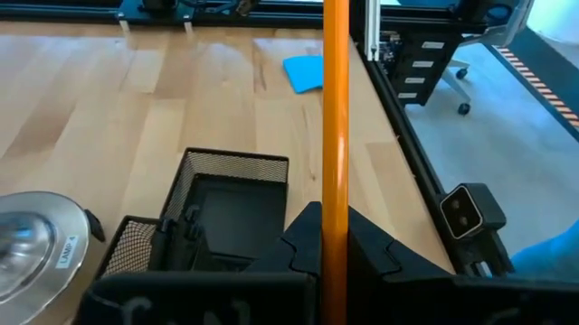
more distant: the spot at pixel (109, 234) or the spot at pixel (416, 216):
spot at pixel (416, 216)
camera depth of the spot at pixel (6, 103) (cm):
37.5
nearest pick (the spot at pixel (179, 255), the spot at pixel (3, 163)):
spot at pixel (179, 255)
